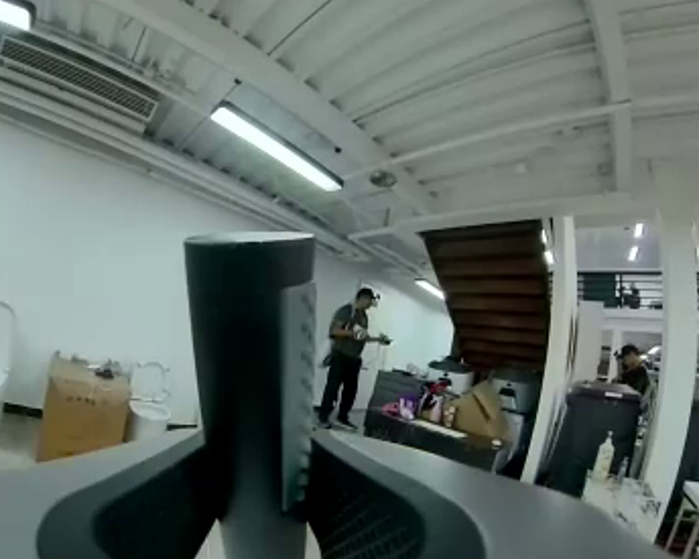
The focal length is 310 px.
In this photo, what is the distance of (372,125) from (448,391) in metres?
2.53

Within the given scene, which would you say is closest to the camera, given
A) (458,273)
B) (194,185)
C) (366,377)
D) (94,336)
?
(94,336)

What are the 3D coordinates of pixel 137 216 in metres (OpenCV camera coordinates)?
(-1.994, -0.629, 2.439)

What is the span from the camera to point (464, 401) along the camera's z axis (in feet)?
8.02

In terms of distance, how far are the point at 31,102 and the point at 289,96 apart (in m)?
1.98

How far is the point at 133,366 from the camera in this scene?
223.6cm

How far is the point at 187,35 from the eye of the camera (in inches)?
49.09

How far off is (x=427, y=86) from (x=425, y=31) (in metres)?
0.41

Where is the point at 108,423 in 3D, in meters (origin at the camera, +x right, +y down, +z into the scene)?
(-1.618, 1.037, 1.582)

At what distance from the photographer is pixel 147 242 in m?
2.52

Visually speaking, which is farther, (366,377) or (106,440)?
(366,377)

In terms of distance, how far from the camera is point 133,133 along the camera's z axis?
6.543 ft

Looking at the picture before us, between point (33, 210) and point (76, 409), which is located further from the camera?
point (33, 210)

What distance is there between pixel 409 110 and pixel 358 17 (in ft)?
2.59

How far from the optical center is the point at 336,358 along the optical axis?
3.82m

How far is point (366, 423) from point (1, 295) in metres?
3.27

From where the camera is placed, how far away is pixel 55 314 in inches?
73.06

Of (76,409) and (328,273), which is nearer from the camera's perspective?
(76,409)

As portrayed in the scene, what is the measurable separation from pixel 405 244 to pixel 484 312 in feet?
4.51

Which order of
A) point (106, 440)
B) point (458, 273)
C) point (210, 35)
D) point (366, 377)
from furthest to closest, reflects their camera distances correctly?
point (366, 377)
point (458, 273)
point (106, 440)
point (210, 35)

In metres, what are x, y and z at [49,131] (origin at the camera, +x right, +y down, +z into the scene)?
(-2.490, -1.350, 1.690)

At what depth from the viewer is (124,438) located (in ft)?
6.34

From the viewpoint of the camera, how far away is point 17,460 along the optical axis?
1085 millimetres
